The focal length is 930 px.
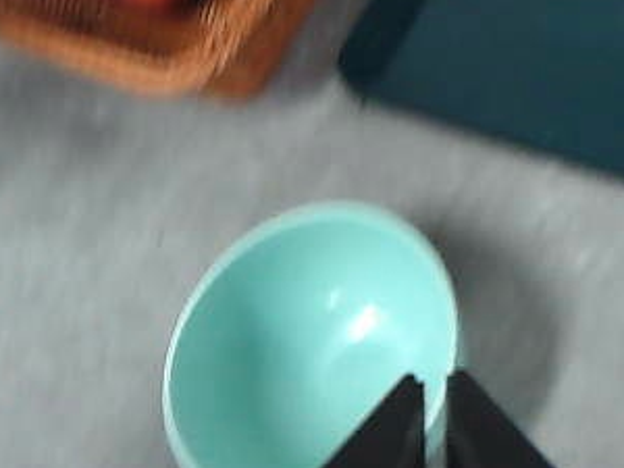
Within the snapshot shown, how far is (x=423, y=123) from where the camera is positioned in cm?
44.5

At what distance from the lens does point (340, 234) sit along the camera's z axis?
376 mm

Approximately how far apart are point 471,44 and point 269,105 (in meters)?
0.113

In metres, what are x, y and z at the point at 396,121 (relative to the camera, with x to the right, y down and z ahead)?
(0.041, -0.055, 0.453)

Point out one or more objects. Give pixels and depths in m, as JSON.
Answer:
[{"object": "brown wicker basket", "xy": [217, 42], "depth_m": 0.443}, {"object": "teal bowl", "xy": [306, 352], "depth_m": 0.405}]

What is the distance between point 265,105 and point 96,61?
8.5cm

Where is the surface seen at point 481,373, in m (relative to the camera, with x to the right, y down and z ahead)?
(0.069, 0.057, 0.380)

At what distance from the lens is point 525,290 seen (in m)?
0.384

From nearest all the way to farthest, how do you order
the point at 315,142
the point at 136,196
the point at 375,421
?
1. the point at 375,421
2. the point at 315,142
3. the point at 136,196

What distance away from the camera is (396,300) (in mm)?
391

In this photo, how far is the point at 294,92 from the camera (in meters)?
0.492

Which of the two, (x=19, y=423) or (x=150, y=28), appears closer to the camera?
(x=19, y=423)

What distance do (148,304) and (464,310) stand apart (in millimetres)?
163

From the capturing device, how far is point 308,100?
1.590ft

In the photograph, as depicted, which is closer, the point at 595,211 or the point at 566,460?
the point at 566,460

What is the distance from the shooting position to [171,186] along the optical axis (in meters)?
0.501

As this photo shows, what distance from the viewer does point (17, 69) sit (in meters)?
0.603

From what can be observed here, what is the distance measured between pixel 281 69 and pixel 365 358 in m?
0.178
